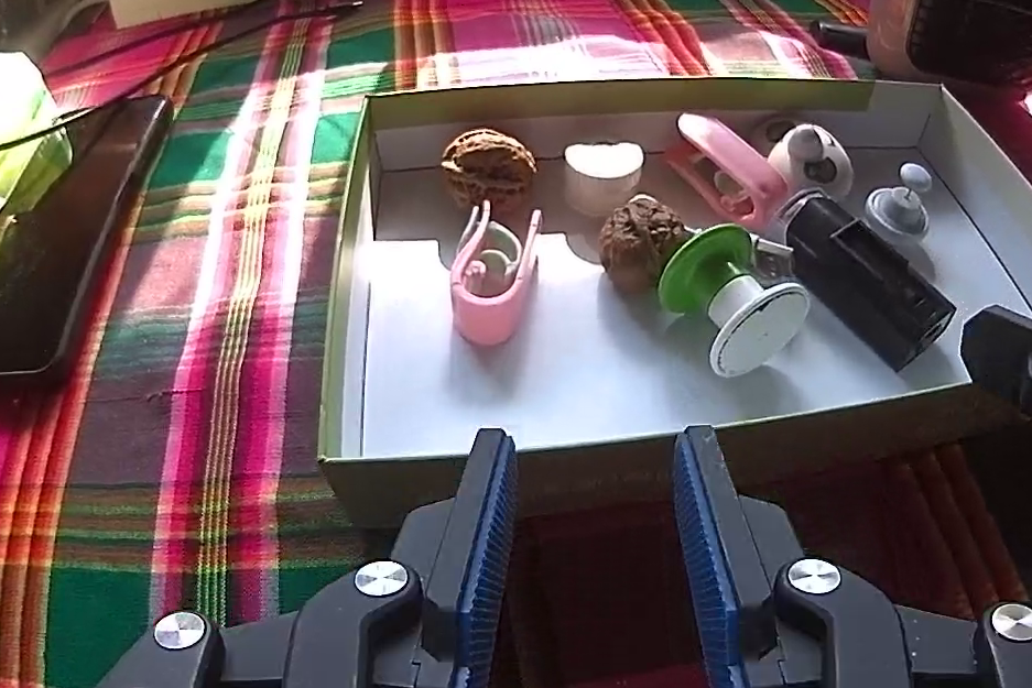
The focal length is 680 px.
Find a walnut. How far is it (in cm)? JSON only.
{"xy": [490, 166], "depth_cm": 22.1}
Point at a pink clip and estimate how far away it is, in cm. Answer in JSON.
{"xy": [732, 172], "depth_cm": 22.7}
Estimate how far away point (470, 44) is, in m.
0.326
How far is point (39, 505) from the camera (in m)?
0.145
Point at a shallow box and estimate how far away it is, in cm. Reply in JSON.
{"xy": [980, 144], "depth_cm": 24.3}
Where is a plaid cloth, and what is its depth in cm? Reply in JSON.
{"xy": [77, 552], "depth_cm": 13.9}
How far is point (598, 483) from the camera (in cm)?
15.2
